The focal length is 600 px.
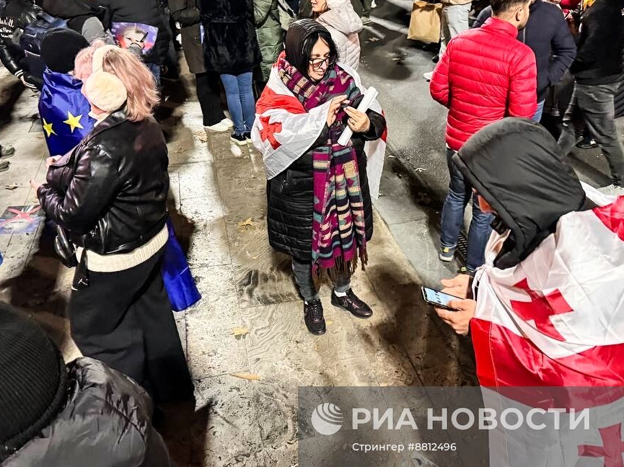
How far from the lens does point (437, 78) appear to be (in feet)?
13.7

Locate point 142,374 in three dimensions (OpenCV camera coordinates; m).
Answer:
(-0.94, 0.78, 3.43)

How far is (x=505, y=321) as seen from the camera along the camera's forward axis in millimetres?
2108

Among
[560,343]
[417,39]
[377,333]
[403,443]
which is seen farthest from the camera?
[417,39]

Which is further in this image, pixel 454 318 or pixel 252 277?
pixel 252 277

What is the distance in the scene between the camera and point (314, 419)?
353 centimetres

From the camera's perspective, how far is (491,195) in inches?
81.1

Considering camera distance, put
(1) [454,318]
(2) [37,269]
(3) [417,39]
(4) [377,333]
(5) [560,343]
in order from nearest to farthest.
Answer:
(5) [560,343]
(1) [454,318]
(4) [377,333]
(2) [37,269]
(3) [417,39]

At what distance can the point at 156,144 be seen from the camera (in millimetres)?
2910

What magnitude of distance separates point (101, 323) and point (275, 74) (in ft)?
5.53

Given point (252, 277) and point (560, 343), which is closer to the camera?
point (560, 343)

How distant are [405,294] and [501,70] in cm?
173

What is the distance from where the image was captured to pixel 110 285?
10.0ft

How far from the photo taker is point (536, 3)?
15.0 ft

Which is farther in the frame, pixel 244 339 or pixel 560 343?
pixel 244 339

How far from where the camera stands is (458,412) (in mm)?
3514

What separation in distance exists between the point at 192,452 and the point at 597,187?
14.0ft

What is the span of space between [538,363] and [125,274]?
6.58 feet

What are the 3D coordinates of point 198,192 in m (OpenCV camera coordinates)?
(-1.13, -0.42, 6.02)

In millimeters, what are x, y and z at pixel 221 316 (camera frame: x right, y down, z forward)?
(-648, 589, 4374)

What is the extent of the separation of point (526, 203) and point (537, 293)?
31 cm

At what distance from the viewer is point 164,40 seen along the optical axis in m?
6.93

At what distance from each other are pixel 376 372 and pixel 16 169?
188 inches
